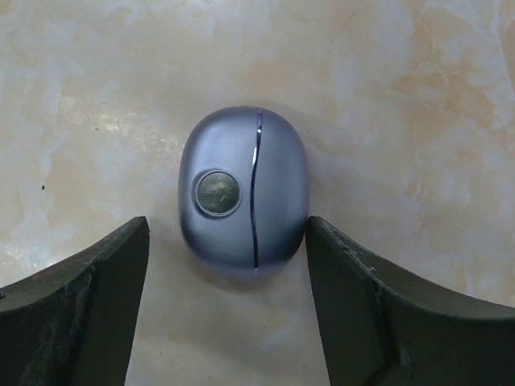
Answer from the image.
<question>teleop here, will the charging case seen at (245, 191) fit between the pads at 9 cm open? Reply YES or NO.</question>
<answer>YES</answer>
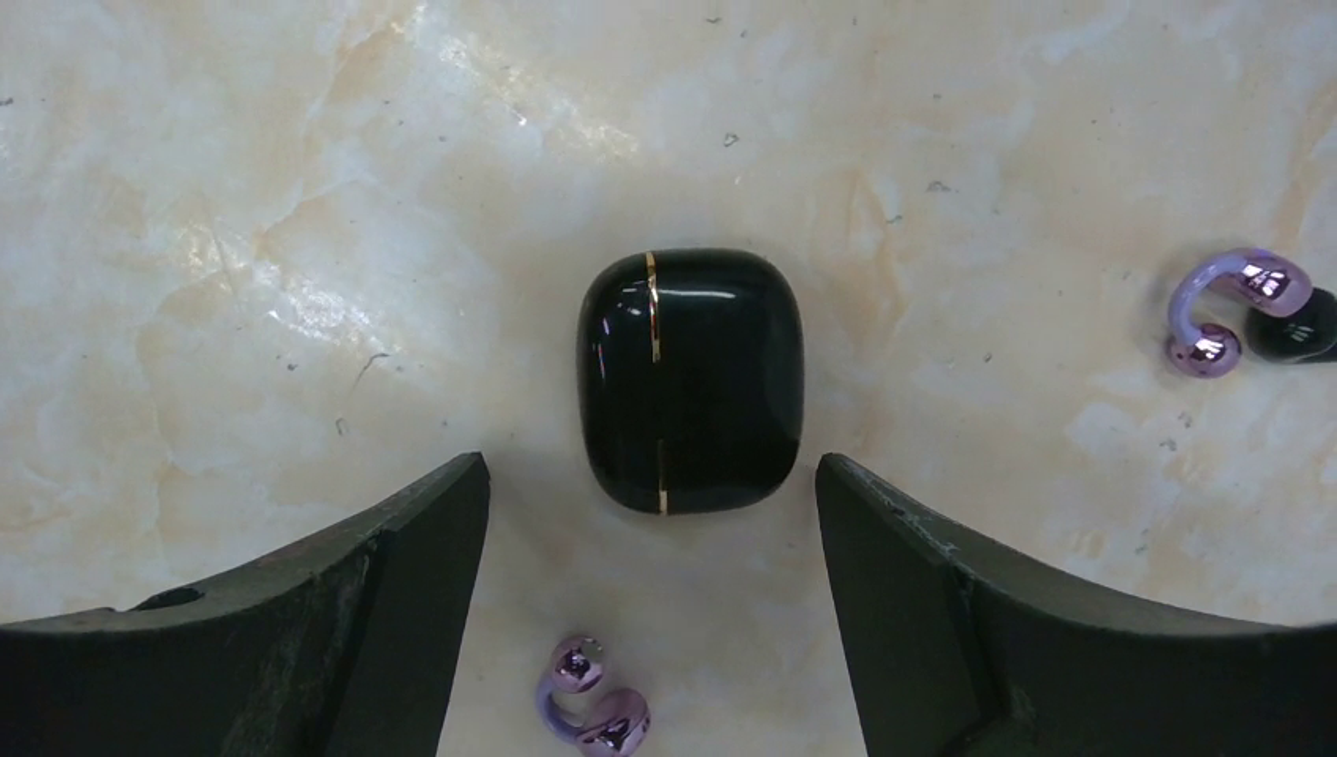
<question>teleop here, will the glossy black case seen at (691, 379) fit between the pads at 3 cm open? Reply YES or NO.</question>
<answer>NO</answer>
